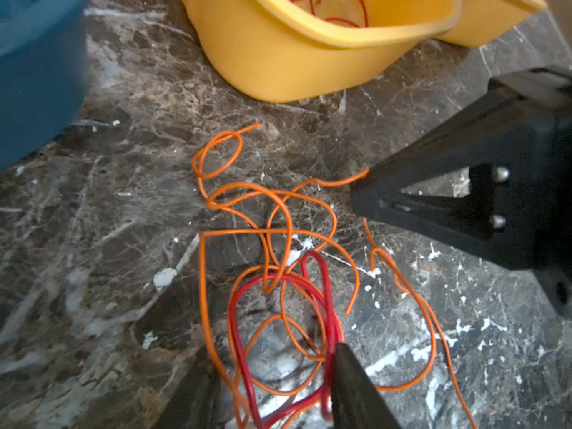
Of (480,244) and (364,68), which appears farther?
(364,68)

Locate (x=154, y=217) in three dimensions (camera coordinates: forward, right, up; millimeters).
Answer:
(123, -59, -1)

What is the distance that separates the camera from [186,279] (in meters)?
0.124

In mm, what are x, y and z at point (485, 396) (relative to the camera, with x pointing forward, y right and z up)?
(192, 128, -110)

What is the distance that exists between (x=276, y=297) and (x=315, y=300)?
0.067 ft

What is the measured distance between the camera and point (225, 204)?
5.50 inches

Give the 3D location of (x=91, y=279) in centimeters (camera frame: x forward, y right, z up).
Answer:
(10.8, -7.7, -2.4)

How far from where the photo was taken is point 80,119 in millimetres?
118

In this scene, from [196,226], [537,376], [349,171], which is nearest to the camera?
[196,226]

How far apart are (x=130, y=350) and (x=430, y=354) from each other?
167mm

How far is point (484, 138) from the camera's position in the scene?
110 mm

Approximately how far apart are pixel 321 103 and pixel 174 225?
12.1 centimetres

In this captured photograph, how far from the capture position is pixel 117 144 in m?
0.123

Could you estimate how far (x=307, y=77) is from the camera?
13.9 cm

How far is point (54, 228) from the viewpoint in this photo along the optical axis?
10.6 cm

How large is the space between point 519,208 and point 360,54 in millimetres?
93

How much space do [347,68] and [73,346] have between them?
167mm

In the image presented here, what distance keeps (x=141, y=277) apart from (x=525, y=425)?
26.3cm

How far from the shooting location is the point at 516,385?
0.209 meters

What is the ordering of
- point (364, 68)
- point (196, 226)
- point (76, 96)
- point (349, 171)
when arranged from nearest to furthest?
point (76, 96) < point (196, 226) < point (364, 68) < point (349, 171)

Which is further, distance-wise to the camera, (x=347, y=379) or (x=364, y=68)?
(x=364, y=68)

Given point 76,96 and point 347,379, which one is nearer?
point 347,379

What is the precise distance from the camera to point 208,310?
0.125 metres
